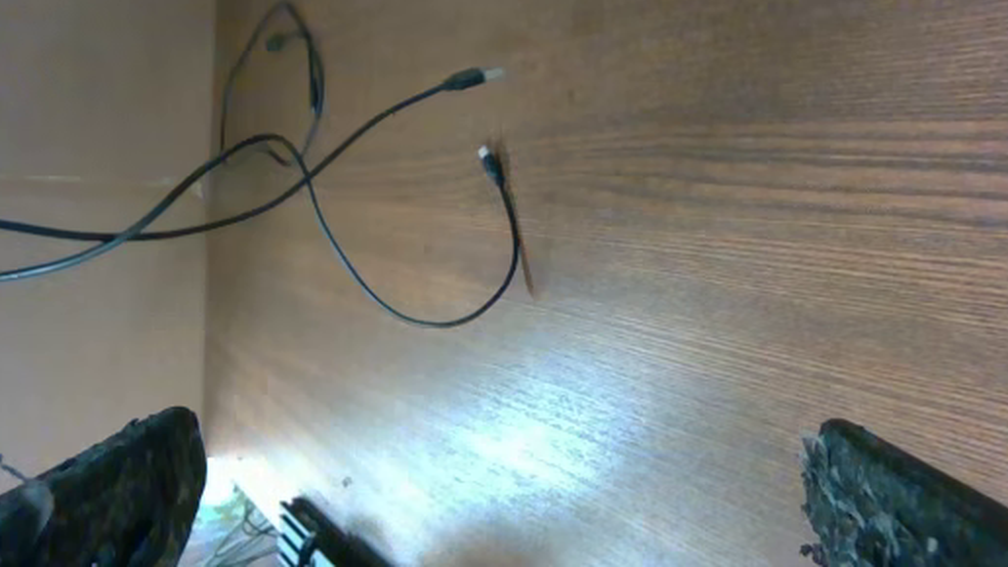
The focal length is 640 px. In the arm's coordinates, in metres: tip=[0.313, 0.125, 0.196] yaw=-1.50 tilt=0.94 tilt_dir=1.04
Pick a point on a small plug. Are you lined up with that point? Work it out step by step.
Small plug: at (471, 77)
Where the gripper would land if it went straight down: (937, 327)
Gap right in the image ≈ -0.278 m
Gap up in the image ≈ 0.147 m
Image right, in the arm's axes = (cos(yaw), sin(yaw)) = (cos(-1.50), sin(-1.50)) = (0.071, -0.997)
Image up, in the arm's axes = (-sin(yaw), cos(yaw)) = (0.997, 0.071)
Move = gap right × image right + gap up × image up = -0.278 × (0.071, -0.997) + 0.147 × (0.997, 0.071) = (0.127, 0.288) m
New position = tip + move = (0.313, 0.125) + (0.127, 0.288) = (0.440, 0.413) m
Length of the move = √(0.127² + 0.288²) = 0.315 m
Lined up (within 0.02 m)? 0.315 ≥ 0.02, so no
